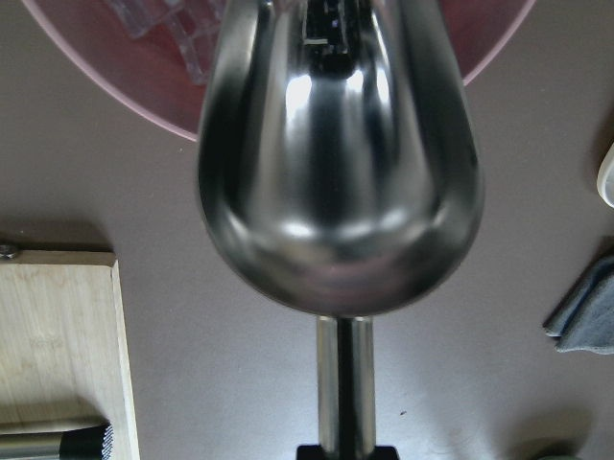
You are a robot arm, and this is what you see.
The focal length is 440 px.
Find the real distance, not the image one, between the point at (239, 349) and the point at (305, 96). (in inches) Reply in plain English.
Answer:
The direct distance between the point at (239, 349) and the point at (305, 96) works out to 13.0 inches.
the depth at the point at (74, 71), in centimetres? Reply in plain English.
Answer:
The point at (74, 71) sits 24.5 centimetres from the camera.
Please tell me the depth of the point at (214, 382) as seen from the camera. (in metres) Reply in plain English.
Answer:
Measured from the camera, the point at (214, 382) is 0.401 metres away.
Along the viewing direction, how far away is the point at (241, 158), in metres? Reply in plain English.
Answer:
Looking through the camera, the point at (241, 158) is about 0.093 metres away.
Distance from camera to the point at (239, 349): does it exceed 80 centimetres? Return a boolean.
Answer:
False
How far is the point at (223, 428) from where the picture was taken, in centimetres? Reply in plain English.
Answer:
The camera sees the point at (223, 428) at a depth of 43.9 centimetres.
